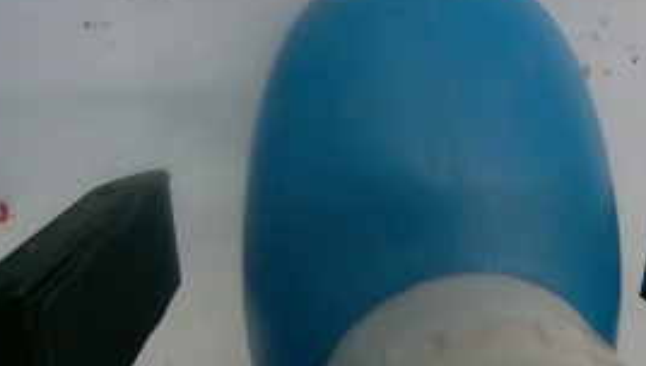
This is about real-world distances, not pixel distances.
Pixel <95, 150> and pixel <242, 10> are 87 mm apart.
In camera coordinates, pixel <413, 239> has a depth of 72 mm.
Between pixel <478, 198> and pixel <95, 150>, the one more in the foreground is pixel <478, 198>.
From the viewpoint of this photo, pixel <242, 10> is 210 mm away.
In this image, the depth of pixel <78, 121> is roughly 225 mm.
